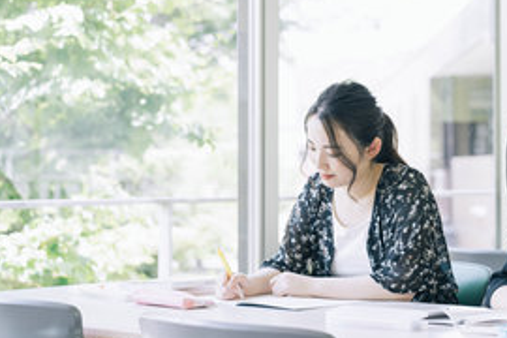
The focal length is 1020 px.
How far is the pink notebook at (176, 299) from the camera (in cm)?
240.6
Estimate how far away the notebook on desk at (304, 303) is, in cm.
238.5
